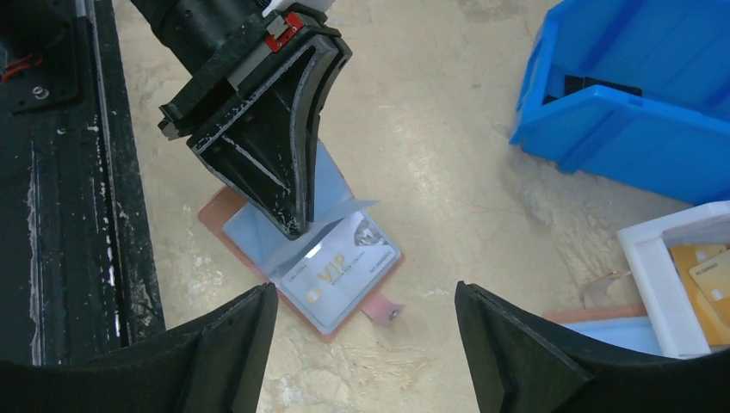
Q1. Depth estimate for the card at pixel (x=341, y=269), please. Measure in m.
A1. 0.307

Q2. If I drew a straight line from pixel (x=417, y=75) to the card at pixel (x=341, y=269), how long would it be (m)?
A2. 0.247

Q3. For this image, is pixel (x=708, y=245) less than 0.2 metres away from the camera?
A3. no

